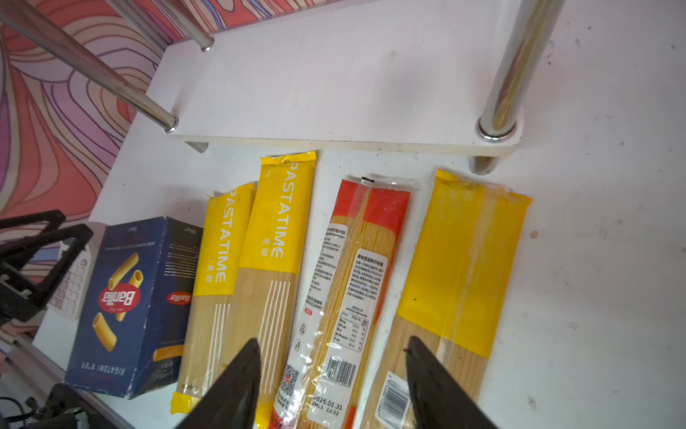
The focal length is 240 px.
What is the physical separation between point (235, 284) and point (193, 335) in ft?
0.276

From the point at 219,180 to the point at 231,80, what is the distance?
0.152 meters

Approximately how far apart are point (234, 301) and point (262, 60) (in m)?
0.326

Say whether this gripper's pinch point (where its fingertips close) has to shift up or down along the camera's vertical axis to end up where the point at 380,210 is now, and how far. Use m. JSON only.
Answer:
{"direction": "up", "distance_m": 0.054}

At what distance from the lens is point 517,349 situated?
8.33 inches

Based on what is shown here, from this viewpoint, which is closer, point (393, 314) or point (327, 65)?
point (393, 314)

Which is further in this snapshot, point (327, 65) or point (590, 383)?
point (327, 65)

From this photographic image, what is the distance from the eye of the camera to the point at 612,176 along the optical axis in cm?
22.5

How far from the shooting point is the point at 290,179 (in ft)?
1.086

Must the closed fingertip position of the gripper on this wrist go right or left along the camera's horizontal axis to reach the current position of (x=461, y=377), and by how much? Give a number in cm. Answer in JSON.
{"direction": "right", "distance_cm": 11.2}

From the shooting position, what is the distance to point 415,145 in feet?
0.780

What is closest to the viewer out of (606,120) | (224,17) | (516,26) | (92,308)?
(516,26)

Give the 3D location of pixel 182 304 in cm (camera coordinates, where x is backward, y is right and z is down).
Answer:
(-32.1, -19.5, 11.4)

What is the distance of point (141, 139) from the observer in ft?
1.804

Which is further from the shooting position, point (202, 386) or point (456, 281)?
point (202, 386)

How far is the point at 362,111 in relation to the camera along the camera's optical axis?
0.885 ft

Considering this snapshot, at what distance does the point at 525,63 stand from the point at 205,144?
47.0 cm

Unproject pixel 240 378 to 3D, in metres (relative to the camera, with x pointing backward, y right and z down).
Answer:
(-0.073, -0.027, 0.047)

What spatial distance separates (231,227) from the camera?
1.113ft

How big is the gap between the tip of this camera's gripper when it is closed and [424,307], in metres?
0.162

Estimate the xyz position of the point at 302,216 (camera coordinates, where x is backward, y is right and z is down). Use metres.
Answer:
(-0.315, -0.034, 0.004)

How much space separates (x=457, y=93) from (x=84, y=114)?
2.543 ft

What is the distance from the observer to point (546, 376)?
0.657ft

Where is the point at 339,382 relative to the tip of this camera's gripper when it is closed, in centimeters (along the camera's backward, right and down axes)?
(-13.9, 1.1, 10.4)

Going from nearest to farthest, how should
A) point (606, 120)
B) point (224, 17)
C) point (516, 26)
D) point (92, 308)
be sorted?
1. point (516, 26)
2. point (606, 120)
3. point (92, 308)
4. point (224, 17)

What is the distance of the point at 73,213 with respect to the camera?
0.559 meters

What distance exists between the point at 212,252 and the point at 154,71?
649 mm
